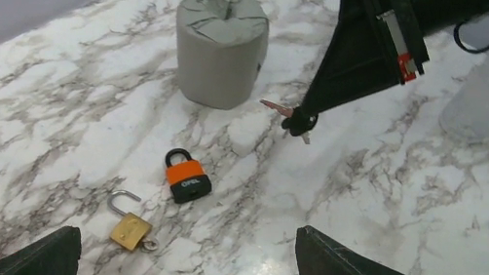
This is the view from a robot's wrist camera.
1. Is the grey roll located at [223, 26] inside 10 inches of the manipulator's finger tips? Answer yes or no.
no
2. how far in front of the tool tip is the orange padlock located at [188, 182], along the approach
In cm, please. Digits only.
19.8
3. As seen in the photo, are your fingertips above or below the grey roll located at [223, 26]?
below
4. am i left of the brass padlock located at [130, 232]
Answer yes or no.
no
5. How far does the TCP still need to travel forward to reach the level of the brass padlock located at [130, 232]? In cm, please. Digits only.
14.6
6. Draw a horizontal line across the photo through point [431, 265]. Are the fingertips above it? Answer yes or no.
yes
